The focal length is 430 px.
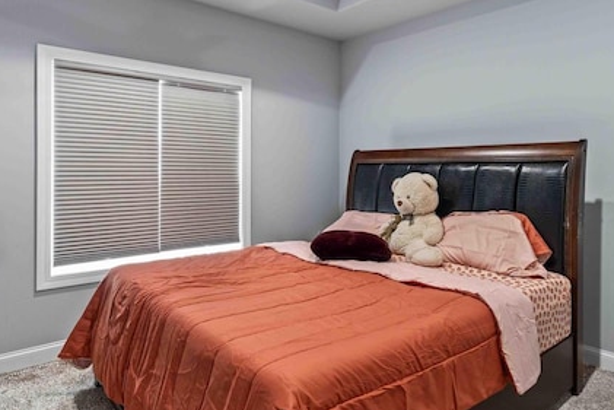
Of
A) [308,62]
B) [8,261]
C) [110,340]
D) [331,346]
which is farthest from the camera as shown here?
[308,62]

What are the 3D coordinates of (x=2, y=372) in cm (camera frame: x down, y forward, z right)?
(103, 287, -188)

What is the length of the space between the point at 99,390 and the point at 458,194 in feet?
8.39

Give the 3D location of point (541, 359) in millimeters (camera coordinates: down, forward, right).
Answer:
(762, 2125, 1168)

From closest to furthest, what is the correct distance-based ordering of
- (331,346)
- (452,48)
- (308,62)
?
(331,346)
(452,48)
(308,62)

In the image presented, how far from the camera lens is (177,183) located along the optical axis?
3.60 m

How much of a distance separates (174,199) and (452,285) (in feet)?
7.80

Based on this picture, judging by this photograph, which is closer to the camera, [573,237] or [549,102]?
[573,237]

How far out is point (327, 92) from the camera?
4459 millimetres

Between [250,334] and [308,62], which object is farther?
[308,62]

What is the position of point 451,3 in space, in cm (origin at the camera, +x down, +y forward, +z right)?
(-164, 339, 118)

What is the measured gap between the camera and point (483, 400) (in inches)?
68.3

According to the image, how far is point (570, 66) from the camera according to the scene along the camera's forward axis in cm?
279

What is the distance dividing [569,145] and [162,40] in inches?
118

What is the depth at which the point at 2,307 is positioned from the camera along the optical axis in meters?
2.87

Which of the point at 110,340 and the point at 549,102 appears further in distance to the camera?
the point at 549,102

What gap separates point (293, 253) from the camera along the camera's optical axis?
2976 mm

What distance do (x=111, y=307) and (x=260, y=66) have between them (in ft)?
8.22

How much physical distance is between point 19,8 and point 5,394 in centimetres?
233

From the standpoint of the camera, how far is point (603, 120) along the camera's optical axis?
2.66 metres

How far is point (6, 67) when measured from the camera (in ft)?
9.15

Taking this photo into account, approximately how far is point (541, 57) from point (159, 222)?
10.3 ft

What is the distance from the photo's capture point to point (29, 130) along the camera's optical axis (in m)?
2.89
